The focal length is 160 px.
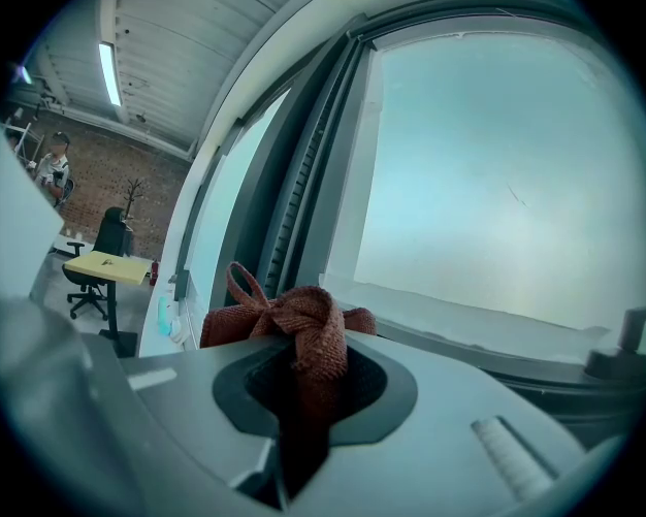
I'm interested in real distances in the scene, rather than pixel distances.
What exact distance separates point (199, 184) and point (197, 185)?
38mm

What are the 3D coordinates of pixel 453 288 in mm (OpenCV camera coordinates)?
(128, 30, 127)

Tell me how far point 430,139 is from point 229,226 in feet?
1.044

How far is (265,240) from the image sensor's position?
18.8 cm

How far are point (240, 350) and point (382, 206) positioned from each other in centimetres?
20.7

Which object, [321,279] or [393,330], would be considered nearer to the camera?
[393,330]

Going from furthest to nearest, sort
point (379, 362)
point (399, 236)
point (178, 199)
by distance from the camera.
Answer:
1. point (178, 199)
2. point (399, 236)
3. point (379, 362)

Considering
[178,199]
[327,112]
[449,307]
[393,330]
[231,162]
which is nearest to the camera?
[449,307]

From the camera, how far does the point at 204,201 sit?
1.359 m

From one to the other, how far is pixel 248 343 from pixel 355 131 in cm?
33.7

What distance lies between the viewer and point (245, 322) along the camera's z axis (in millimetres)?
93

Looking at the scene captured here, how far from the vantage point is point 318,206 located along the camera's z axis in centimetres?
19.9

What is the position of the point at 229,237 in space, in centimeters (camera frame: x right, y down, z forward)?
(-13.3, -2.9, 20.1)

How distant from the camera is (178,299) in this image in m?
1.291

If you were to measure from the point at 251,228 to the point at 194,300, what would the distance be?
1.321 metres

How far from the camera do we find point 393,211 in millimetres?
181

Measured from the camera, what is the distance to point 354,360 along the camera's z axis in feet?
0.226

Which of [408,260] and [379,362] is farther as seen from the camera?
[408,260]

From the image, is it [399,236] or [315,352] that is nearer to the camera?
[315,352]

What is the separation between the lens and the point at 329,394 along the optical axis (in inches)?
2.59

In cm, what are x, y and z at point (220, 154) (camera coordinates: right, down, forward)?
(-118.3, -119.7, 138.7)

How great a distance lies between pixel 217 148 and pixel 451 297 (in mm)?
3191

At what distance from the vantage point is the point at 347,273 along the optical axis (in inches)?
8.15
